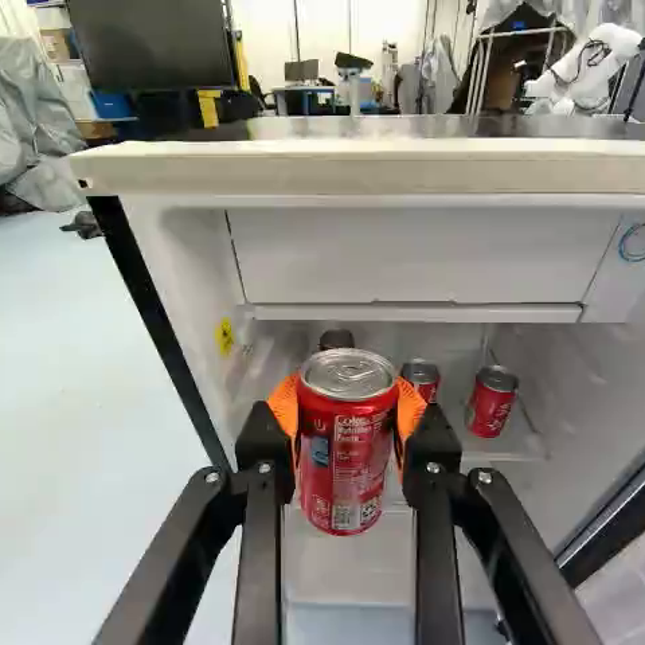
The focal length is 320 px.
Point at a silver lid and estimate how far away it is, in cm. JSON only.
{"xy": [495, 376], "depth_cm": 44.9}
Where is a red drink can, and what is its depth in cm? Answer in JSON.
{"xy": [489, 406], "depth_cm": 44.7}
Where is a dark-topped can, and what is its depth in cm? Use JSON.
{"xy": [421, 372], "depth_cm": 47.0}
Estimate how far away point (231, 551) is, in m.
0.724
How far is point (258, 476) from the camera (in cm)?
12.3
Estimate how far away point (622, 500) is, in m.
0.326
